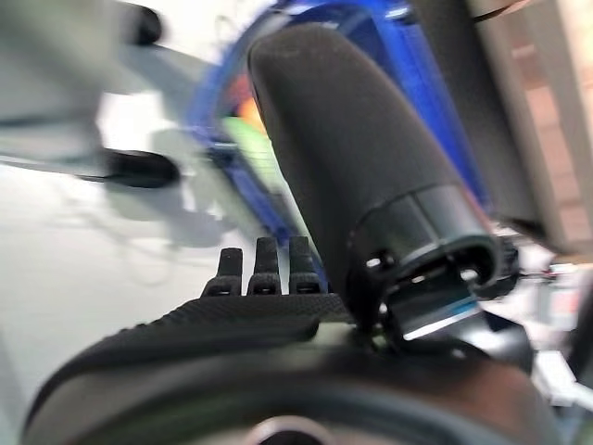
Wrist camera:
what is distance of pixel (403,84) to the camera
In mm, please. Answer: Around 407 mm
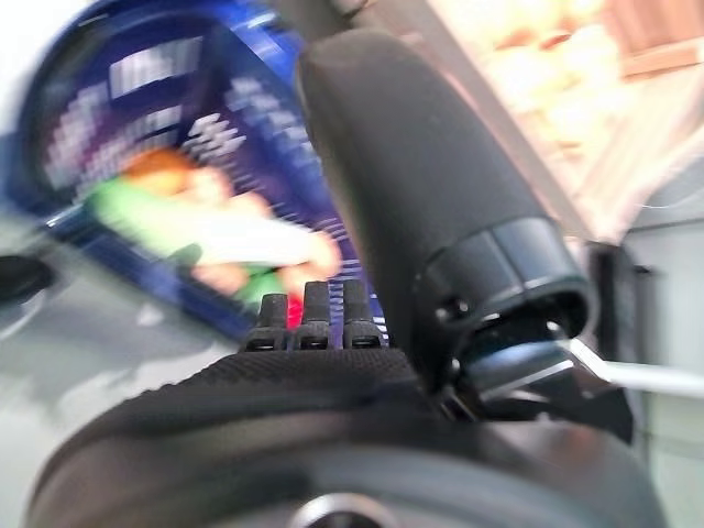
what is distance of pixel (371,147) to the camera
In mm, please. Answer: Around 68 mm
